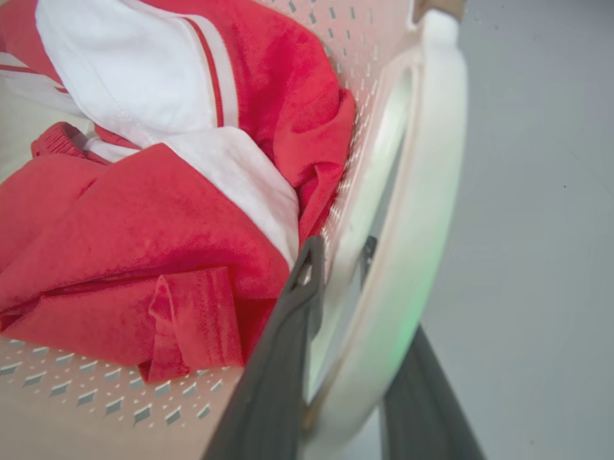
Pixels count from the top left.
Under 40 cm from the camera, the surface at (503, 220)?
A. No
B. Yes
B

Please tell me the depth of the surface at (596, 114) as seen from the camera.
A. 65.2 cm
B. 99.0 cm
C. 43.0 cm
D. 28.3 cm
D

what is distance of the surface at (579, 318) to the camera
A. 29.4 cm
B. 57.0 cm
A

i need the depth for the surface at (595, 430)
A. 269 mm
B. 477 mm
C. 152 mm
A

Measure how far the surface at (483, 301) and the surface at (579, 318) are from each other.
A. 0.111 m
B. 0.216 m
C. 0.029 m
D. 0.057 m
A

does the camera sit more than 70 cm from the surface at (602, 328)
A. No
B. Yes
A

